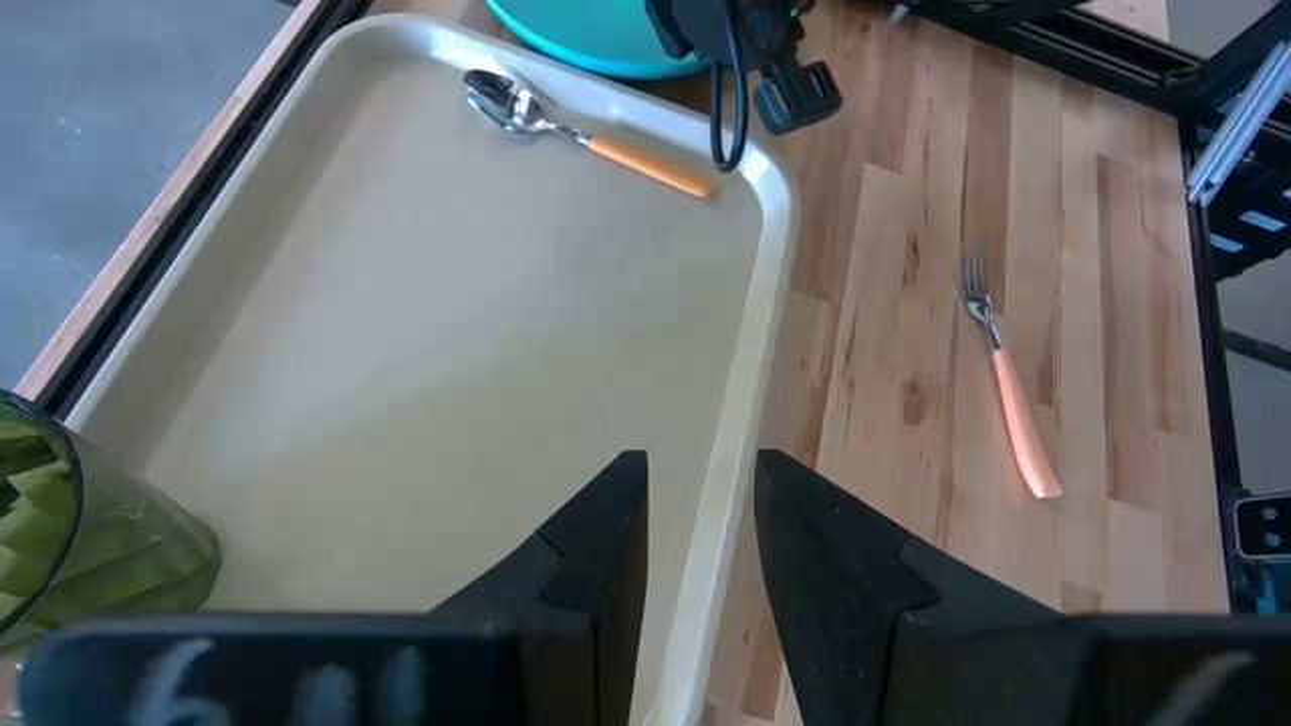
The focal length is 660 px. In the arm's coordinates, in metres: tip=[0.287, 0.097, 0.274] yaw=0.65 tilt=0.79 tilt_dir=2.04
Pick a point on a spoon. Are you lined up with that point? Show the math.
Spoon: pixel (499, 97)
Where the gripper would land if lowered straight down: (581, 609)
Error right in the picture ≈ -0.073 m
Error up in the picture ≈ 0.335 m
Picture right, in the arm's axes = (cos(yaw), sin(yaw)) = (cos(0.65), sin(0.65)) = (0.796, 0.605)
Picture up, in the arm's axes = (-sin(yaw), cos(yaw)) = (-0.605, 0.796)
Move = error right × picture right + error up × picture up = -0.073 × (0.796, 0.605) + 0.335 × (-0.605, 0.796) = (-0.261, 0.222) m
Target = tip + move = (0.287, 0.097) + (-0.261, 0.222) = (0.026, 0.319) m
Distance to move = √((-0.261)² + 0.222²) = 0.343 m
Lined up (within 0.02 m)? 0.343 ≥ 0.02, so no
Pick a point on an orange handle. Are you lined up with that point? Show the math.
Orange handle: pixel (1029, 446)
Where the gripper would land if lowered straight down: (581, 609)
Error right in the picture ≈ 0.315 m
Error up in the picture ≈ 0.111 m
Picture right, in the arm's axes = (cos(yaw), sin(yaw)) = (cos(0.65), sin(0.65)) = (0.796, 0.605)
Picture up, in the arm's axes = (-sin(yaw), cos(yaw)) = (-0.605, 0.796)
Move = error right × picture right + error up × picture up = 0.315 × (0.796, 0.605) + 0.111 × (-0.605, 0.796) = (0.184, 0.279) m
Target = tip + move = (0.287, 0.097) + (0.184, 0.279) = (0.471, 0.376) m
Distance to move = √(0.184² + 0.279²) = 0.334 m
Lined up (within 0.02 m)? 0.334 ≥ 0.02, so no
